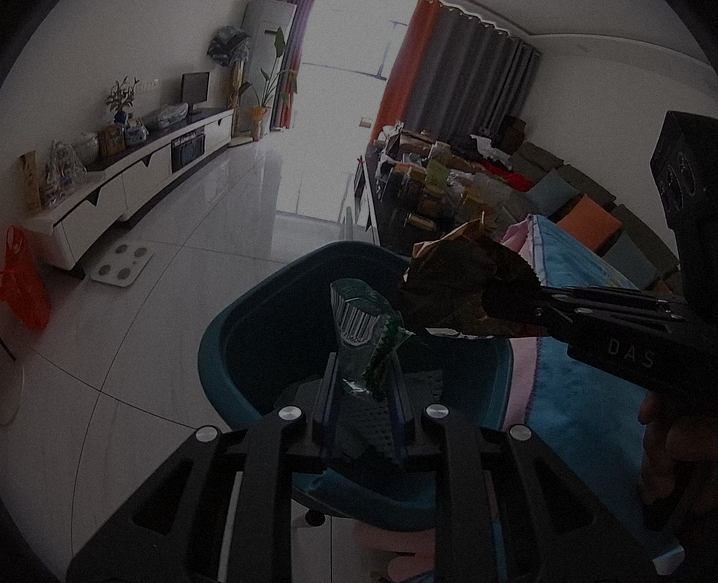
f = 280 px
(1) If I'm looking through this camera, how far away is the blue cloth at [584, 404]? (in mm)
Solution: 109 mm
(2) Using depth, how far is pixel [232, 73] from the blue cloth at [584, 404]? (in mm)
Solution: 3440 mm
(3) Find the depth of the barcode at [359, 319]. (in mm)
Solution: 124 mm
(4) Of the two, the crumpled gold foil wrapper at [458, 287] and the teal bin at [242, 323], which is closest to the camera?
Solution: the crumpled gold foil wrapper
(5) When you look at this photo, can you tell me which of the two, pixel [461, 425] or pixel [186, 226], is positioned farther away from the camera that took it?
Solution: pixel [186, 226]
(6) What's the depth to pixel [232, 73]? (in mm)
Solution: 2041 mm
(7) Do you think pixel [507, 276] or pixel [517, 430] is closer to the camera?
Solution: pixel [517, 430]
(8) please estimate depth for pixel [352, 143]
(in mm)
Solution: 3267 mm
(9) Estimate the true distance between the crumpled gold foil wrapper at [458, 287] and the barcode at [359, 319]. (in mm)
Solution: 53 mm
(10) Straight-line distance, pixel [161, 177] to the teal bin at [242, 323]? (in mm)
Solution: 1800 mm
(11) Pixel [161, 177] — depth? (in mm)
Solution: 1304 mm
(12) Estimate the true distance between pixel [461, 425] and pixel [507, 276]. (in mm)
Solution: 85 mm
